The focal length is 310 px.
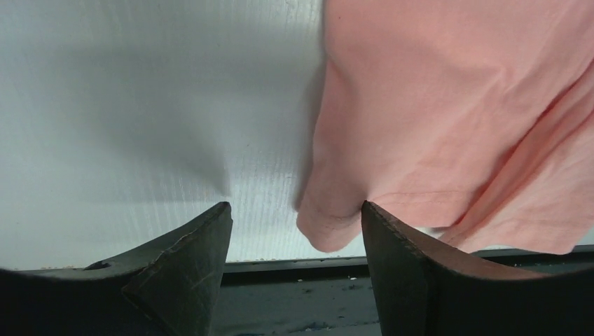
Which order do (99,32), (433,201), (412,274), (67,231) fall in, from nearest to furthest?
(412,274) → (99,32) → (67,231) → (433,201)

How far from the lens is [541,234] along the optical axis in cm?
20.9

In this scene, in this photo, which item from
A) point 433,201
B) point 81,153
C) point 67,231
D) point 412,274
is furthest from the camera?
point 433,201

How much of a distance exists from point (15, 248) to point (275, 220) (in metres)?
0.134

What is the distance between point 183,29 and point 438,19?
4.06 inches

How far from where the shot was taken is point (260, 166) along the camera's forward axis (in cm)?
15.5

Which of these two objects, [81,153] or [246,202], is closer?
[81,153]

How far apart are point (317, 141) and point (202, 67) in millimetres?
61

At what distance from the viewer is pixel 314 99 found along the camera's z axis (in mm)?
139

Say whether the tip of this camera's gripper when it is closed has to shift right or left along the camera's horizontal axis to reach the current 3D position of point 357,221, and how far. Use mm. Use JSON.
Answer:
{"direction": "right", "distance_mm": 36}

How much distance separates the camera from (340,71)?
0.426 feet

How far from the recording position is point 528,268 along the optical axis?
264 mm

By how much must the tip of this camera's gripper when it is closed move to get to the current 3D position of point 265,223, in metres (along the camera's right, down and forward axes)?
(-0.017, 0.013, 0.029)

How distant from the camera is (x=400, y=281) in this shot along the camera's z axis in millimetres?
92

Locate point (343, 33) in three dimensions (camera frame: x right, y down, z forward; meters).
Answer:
(0.019, -0.056, 0.122)

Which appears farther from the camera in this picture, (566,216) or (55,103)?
(566,216)

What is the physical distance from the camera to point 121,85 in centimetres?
12.1

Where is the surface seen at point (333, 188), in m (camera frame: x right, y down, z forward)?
(0.018, 0.009, 0.156)

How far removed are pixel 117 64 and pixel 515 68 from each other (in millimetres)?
181

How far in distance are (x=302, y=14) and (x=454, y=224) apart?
6.17 inches

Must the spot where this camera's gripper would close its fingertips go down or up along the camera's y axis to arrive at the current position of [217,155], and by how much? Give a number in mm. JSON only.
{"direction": "up", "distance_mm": 26}

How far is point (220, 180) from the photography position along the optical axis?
156 millimetres

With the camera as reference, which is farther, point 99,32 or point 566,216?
point 566,216

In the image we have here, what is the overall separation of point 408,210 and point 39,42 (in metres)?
0.190

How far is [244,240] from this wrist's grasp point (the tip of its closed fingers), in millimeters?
51

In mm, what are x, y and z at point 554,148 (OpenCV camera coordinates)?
(133, -12, 153)

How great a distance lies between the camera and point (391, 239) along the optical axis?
0.100 meters
